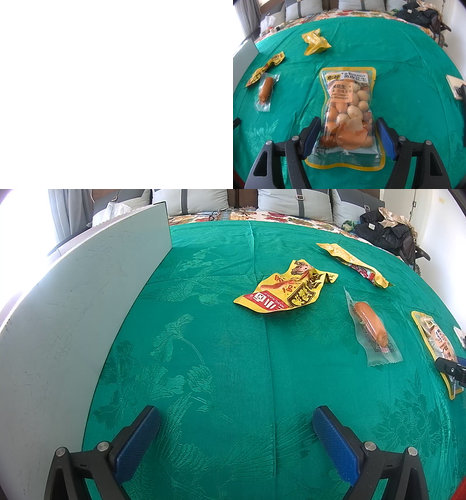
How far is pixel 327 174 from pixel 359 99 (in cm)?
10.4

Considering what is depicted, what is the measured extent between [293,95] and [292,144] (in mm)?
111

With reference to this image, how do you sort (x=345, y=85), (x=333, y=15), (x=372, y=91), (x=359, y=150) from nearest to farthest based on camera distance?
(x=359, y=150) → (x=345, y=85) → (x=372, y=91) → (x=333, y=15)

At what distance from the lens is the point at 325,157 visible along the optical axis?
9.2 centimetres

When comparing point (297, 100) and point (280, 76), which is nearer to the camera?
point (297, 100)

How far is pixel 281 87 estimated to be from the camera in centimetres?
16.4

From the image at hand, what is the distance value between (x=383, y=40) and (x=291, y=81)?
25.5 centimetres

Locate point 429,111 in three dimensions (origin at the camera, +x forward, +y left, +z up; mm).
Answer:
(123, -134, -29)

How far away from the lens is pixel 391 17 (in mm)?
656

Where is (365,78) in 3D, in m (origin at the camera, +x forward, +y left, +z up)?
(0.136, -0.023, 0.022)

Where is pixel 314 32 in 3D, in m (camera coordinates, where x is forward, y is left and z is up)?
(0.265, 0.117, 0.208)

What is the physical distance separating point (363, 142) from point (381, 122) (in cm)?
2.8

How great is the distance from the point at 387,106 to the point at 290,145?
0.13 metres

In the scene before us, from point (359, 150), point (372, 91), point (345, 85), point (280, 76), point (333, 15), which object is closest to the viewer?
point (359, 150)

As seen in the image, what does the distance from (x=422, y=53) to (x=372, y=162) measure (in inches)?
11.63

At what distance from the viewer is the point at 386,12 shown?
0.79 metres

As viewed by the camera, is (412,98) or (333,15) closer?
(412,98)

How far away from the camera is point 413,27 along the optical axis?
0.35 m

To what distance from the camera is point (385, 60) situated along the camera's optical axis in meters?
0.18

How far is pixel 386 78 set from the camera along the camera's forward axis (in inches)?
6.28

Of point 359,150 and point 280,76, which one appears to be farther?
point 280,76

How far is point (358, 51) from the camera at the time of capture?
0.21 meters

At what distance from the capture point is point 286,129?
4.71 inches
